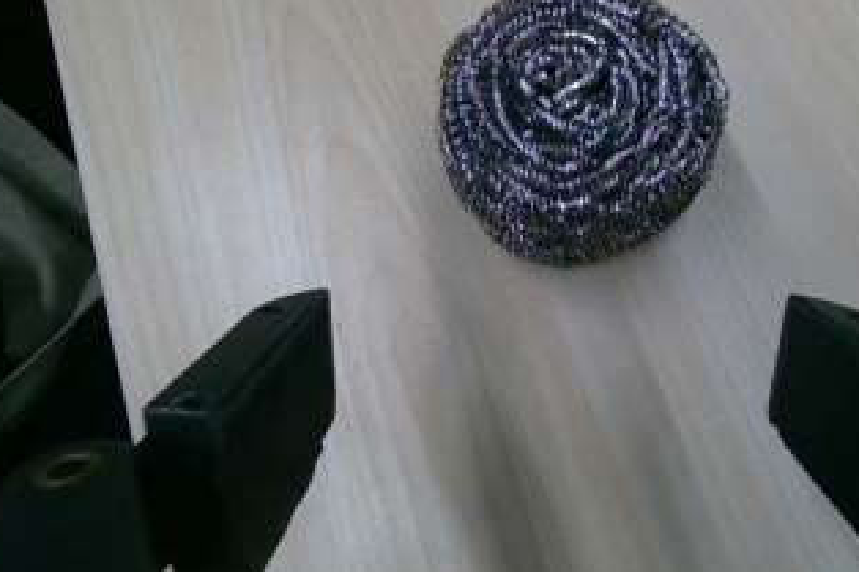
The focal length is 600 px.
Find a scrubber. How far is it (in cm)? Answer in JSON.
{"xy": [581, 116], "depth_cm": 11.2}
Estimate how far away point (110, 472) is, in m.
0.060
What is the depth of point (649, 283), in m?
0.143
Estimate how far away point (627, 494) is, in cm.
13.2
